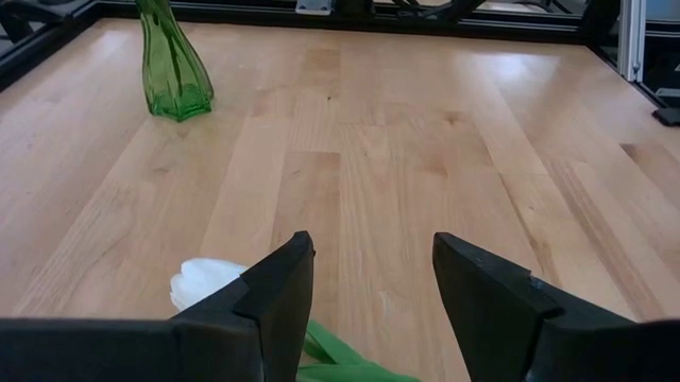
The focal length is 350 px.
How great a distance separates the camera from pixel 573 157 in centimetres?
32.9

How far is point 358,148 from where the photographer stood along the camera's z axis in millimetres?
320

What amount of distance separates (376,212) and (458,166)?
99mm

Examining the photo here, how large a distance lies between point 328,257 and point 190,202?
116 mm

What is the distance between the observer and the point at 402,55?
46.3 centimetres

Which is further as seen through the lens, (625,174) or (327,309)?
(625,174)

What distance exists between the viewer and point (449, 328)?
0.20 metres

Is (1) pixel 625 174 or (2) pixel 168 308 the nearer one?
(2) pixel 168 308

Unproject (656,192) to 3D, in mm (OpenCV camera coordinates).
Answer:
(276, -2, 300)

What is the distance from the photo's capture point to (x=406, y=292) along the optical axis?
0.722 ft

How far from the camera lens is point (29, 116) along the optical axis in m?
0.33

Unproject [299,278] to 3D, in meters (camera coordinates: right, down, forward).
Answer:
(-0.011, 0.020, 0.084)

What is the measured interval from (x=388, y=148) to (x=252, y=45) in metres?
0.27

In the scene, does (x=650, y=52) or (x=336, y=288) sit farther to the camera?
(x=650, y=52)

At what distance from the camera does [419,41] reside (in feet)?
1.64

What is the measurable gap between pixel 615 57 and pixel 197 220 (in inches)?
23.17

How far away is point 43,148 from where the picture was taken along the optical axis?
29.6 cm
